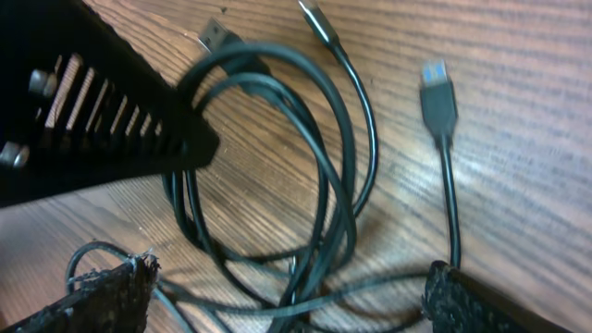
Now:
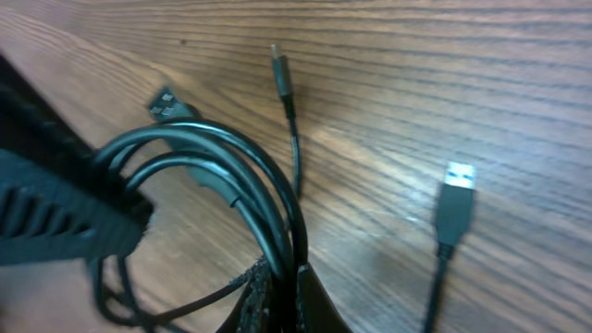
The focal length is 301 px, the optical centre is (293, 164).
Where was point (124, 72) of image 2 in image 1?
[151, 37]
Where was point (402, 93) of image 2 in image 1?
[489, 94]
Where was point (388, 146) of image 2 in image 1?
[465, 152]
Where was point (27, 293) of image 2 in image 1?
[30, 265]
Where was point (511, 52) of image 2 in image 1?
out of view
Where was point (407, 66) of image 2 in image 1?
[497, 63]
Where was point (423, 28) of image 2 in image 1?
[521, 21]
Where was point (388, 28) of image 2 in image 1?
[476, 17]
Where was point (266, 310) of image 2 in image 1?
on the gripper
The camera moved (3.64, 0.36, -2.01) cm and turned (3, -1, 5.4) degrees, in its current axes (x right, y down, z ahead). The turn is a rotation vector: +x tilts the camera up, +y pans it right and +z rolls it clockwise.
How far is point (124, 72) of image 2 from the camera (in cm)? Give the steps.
In image 1: (151, 37)
Lens distortion: small
Without the rotation = (151, 37) rotated by (-3, 1, -5.4) degrees = (150, 69)
Disparity in x = 150 - 124 = 26 px
Pixels from centre = 150 - 293 = -143 px
Depth = (focal length * move right - pixels from centre * move ahead) / disparity = (301 * 3.64 - (-143) * (-2.01)) / 26 = (1095.64 - 287.43) / 26 = 808.21 / 26 = 31.1 cm
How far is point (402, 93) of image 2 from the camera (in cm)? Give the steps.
In image 1: (489, 94)
Lens distortion: small
Without the rotation = (489, 94) rotated by (-3, 1, -5.4) degrees = (487, 91)
Disparity in x = 487 - 402 = 85 px
Pixels from centre = 487 - 293 = 194 px
Depth = (focal length * move right - pixels from centre * move ahead) / disparity = (301 * 3.64 - 194 * (-2.01)) / 85 = (1095.64 - (-389.94)) / 85 = 1485.58 / 85 = 17.5 cm
